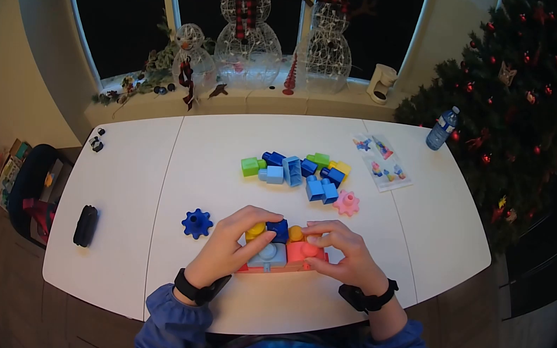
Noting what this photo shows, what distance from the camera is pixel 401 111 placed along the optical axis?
1104mm

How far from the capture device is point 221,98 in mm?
1278

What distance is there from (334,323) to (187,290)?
28.6 cm

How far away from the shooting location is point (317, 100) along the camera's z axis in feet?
4.373

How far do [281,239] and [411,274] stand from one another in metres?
0.356

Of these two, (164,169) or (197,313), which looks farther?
(164,169)

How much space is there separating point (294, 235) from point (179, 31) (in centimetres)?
119.9

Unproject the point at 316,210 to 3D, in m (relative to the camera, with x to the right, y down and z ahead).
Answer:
(0.090, 0.086, 0.500)

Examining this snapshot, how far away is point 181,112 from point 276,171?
975mm

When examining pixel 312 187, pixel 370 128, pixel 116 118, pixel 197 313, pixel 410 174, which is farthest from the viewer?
pixel 116 118

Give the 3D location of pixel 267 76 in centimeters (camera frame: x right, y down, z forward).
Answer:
(-6.8, -61.2, 126.5)

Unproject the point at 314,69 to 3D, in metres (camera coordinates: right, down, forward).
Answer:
(0.229, -0.648, 1.225)

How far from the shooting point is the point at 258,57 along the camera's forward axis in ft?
3.863

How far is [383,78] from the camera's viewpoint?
1261 millimetres

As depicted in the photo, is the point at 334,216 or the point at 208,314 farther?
the point at 334,216

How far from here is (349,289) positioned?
0.335 metres

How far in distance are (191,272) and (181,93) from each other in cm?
127.7

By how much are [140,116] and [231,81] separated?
0.635m

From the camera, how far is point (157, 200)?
461 millimetres

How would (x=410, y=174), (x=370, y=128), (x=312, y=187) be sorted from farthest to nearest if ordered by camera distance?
(x=370, y=128)
(x=410, y=174)
(x=312, y=187)

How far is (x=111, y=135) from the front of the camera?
0.553 meters

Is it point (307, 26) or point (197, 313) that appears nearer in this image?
point (197, 313)

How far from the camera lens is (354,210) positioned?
483 millimetres
